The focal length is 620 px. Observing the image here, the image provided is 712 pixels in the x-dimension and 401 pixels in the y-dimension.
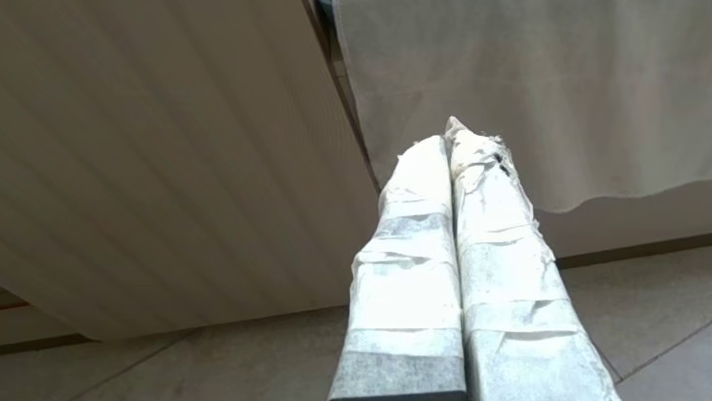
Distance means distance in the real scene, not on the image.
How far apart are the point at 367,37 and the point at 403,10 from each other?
0.104 feet

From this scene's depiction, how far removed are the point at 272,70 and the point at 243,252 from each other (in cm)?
25.2

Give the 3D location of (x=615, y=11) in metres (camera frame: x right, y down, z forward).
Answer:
(0.168, -0.123, 0.380)

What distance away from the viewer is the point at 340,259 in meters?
0.632

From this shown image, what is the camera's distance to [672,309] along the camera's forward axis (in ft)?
2.180

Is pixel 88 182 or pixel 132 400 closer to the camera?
pixel 88 182

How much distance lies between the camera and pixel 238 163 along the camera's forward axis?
0.490 m

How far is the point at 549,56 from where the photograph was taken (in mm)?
409

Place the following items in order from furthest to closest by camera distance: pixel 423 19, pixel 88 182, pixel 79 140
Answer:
pixel 88 182 → pixel 79 140 → pixel 423 19

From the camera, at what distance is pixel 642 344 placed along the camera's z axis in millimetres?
653

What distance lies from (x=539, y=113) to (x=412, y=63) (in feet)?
0.339

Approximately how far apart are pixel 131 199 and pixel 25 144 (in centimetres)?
9.4

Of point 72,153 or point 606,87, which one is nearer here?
point 606,87

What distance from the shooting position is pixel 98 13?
364 millimetres

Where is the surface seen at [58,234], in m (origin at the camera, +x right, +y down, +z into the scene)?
(-0.269, 0.031, 0.570)

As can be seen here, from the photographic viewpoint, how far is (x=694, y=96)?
0.441 meters

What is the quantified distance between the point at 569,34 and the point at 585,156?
0.123 m

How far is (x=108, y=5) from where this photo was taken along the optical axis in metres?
0.360

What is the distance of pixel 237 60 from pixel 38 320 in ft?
1.788

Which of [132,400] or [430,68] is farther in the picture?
[132,400]

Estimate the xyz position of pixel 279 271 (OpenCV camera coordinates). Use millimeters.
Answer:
(-78, 74, 645)

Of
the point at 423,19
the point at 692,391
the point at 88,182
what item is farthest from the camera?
the point at 692,391

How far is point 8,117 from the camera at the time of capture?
1.434 ft
